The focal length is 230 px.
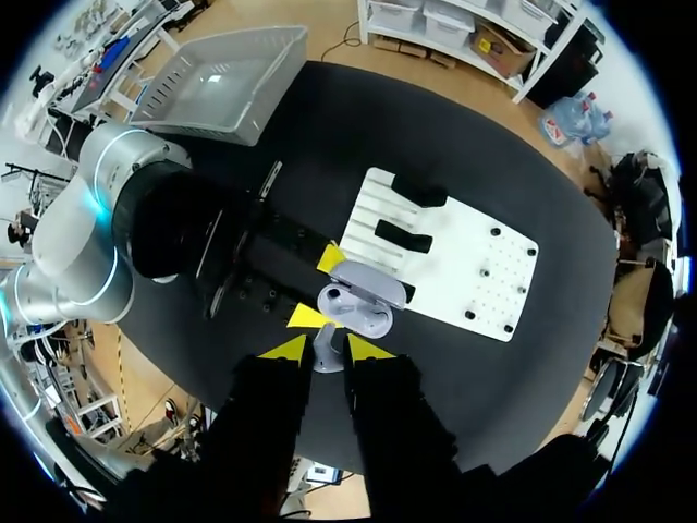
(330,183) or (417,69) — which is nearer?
(330,183)

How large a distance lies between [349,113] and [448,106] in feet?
0.55

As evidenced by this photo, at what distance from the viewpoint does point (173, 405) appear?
1.20 meters

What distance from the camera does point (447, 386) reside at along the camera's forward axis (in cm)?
27.2

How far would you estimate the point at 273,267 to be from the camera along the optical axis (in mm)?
304

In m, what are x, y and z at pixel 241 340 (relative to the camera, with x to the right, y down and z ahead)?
(-0.139, 0.128, 0.305)

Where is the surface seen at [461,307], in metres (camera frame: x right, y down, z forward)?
(0.168, 0.072, 0.269)

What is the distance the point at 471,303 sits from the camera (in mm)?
268

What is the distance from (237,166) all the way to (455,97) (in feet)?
4.53

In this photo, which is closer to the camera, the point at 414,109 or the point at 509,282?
the point at 509,282

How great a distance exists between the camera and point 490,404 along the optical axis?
25.9cm

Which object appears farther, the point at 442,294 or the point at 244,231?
the point at 442,294

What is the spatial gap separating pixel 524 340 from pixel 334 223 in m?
0.36

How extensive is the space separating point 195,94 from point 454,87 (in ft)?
4.67

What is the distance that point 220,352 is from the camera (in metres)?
0.31

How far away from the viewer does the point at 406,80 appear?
3.433ft

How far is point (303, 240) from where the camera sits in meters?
0.15

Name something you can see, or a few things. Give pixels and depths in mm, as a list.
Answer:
- pale earbud (325,354): 98 mm
